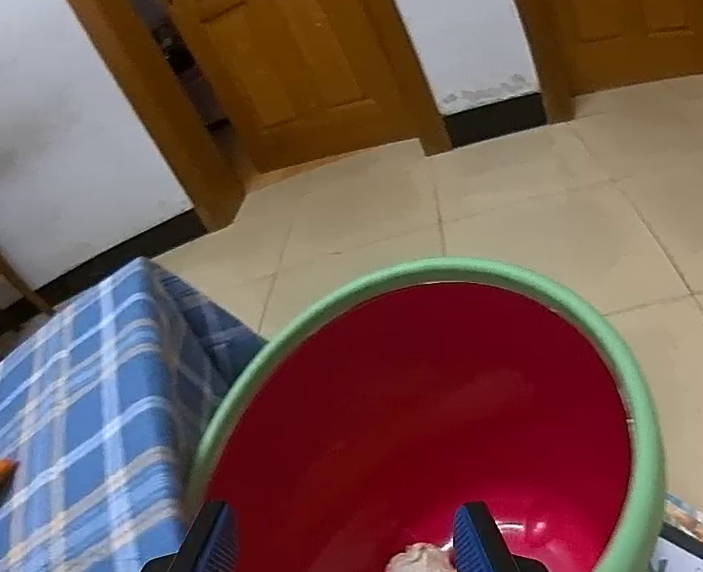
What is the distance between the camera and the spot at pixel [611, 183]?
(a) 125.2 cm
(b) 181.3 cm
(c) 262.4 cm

(a) 125.2 cm

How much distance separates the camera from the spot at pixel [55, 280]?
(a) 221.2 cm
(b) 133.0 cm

(a) 221.2 cm

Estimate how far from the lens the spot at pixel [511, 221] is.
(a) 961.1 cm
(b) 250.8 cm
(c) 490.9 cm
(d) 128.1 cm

(d) 128.1 cm

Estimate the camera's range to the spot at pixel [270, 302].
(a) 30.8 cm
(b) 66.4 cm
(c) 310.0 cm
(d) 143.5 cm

(d) 143.5 cm

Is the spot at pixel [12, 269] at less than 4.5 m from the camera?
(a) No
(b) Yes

(b) Yes

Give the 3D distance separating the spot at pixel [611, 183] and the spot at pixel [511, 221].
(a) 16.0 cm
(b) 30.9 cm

(b) 30.9 cm

